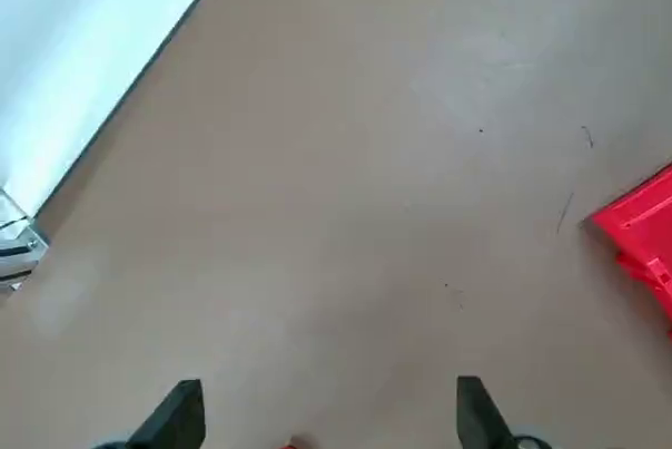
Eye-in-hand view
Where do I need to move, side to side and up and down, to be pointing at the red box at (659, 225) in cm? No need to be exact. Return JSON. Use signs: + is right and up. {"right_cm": 27, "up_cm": 3}
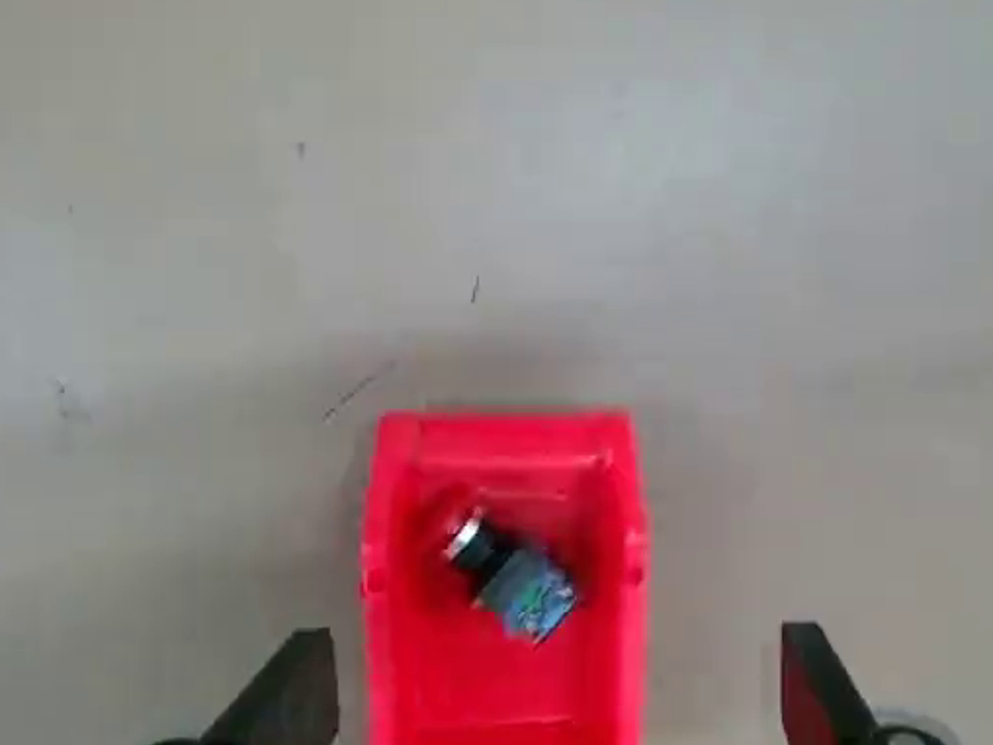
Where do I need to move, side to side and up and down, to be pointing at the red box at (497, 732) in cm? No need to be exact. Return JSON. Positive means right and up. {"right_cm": -5, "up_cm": -15}
